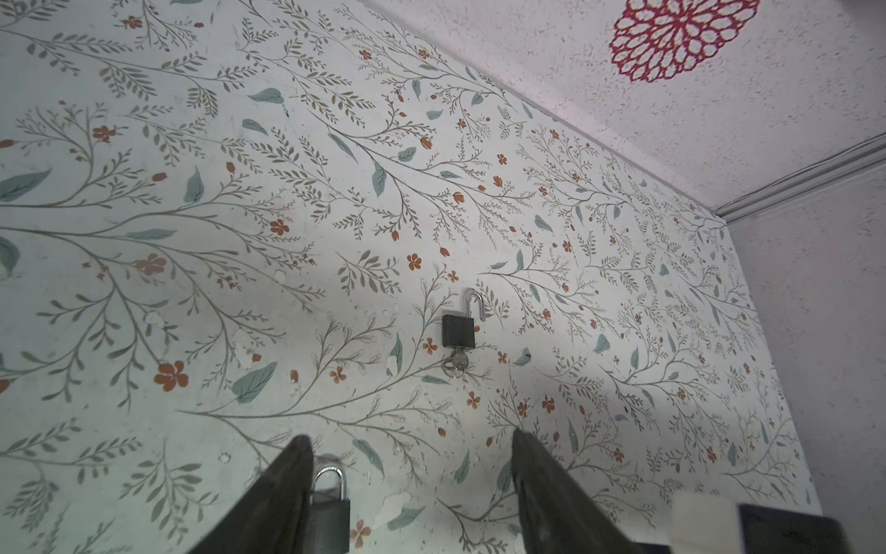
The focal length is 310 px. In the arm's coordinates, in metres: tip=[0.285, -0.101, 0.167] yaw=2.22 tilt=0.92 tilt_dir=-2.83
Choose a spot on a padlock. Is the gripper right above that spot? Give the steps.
Padlock: at (327, 512)
Going straight down, the gripper lands at: (326, 428)
Gap right in the image ≈ 0.005 m
Gap up in the image ≈ -0.049 m
Image right, in the arm's axes = (cos(yaw), sin(yaw)) = (cos(2.22), sin(2.22)) = (-0.605, 0.797)
Image up, in the arm's axes = (-sin(yaw), cos(yaw)) = (-0.797, -0.605)
Move = gap right × image right + gap up × image up = 0.005 × (-0.605, 0.797) + (-0.049) × (-0.797, -0.605) = (0.036, 0.034) m
Goal = tip + move = (0.285, -0.101) + (0.036, 0.034) = (0.321, -0.067) m
Distance to move = √(0.036² + 0.034²) = 0.050 m
Lined up (within 0.02 m)? 0.050 ≥ 0.02, so no
